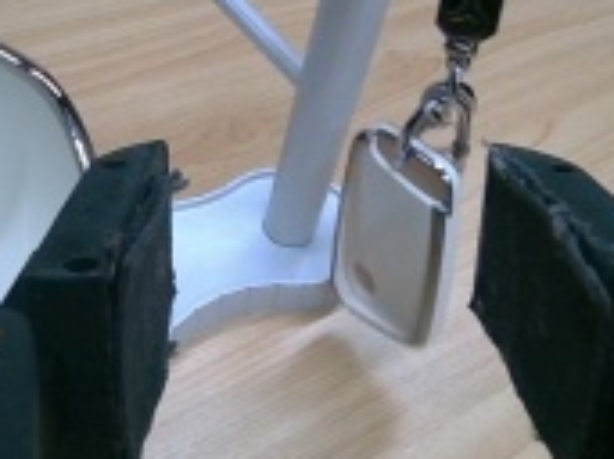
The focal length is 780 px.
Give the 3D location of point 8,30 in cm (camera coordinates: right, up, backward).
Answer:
(-14.4, 9.6, -36.1)

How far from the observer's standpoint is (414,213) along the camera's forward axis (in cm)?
22.6

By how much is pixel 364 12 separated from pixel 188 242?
0.362 feet

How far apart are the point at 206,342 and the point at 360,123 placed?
5.46 inches

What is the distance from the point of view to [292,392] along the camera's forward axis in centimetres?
26.6

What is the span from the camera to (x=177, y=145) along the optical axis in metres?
0.33

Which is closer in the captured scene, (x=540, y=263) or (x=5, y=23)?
(x=540, y=263)

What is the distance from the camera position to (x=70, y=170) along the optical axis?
217 mm

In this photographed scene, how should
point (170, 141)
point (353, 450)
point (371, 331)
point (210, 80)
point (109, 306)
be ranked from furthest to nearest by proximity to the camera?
point (210, 80) > point (170, 141) > point (371, 331) > point (353, 450) > point (109, 306)

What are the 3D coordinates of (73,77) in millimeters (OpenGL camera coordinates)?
(-108, 70, -348)

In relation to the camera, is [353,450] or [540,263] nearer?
[540,263]

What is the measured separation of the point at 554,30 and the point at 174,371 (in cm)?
30.6

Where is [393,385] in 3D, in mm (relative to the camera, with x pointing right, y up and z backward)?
(29, -53, -276)

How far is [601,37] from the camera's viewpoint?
17.66 inches

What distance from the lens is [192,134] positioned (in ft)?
1.11

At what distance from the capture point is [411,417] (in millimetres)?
269

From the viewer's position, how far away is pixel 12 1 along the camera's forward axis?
0.38m

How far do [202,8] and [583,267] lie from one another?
0.35 m

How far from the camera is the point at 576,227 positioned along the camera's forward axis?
0.08 metres

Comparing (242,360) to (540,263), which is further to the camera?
(242,360)

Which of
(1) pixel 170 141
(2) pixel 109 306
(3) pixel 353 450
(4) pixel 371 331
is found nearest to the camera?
(2) pixel 109 306

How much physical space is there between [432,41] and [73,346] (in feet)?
1.22

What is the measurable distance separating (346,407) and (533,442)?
63mm
